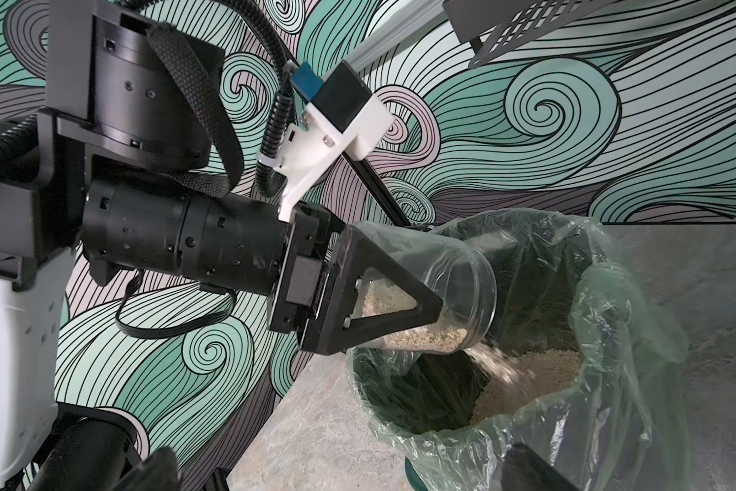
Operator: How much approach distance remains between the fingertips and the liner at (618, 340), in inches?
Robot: Approximately 3.2 in.
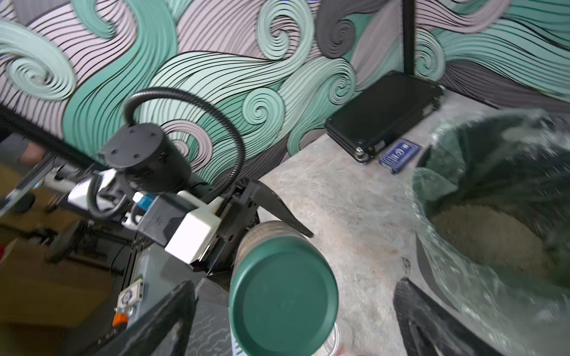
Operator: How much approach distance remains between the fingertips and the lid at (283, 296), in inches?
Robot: Approximately 1.1 in.
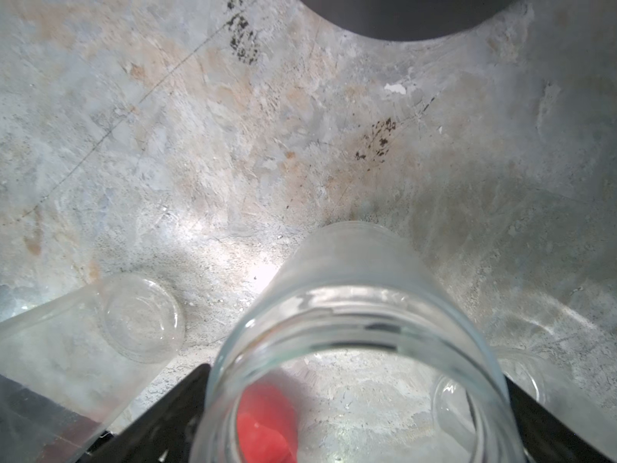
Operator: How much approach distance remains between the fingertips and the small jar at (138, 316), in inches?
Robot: Approximately 2.6 in.
